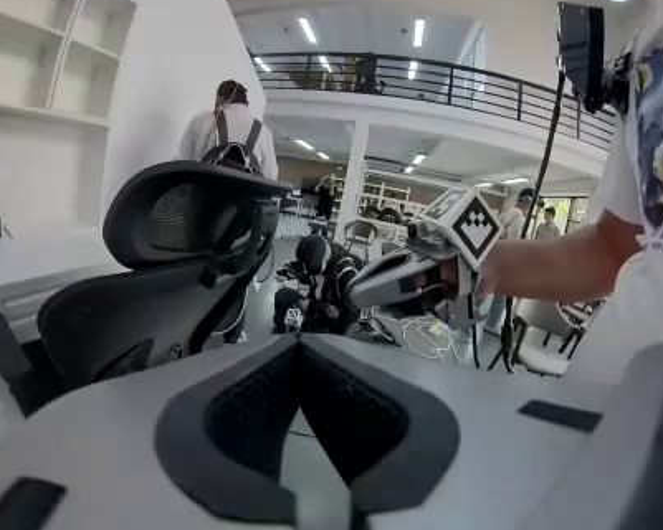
distance camera the spot at (447, 230)
Give it in centimeters.
25.6

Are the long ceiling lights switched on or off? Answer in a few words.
Switched on

Need depth of the chair located at (177, 271) from the camera. Give it in centimeters.
30.4

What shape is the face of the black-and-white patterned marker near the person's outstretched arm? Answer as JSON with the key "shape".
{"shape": "square"}

How far is the chair located at (177, 271) located from the spot at (81, 327), in centimeters?
14.8

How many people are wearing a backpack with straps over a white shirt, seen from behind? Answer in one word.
One

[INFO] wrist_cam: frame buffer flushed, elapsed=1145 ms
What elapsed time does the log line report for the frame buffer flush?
The log line reports an elapsed time of 1145 ms.

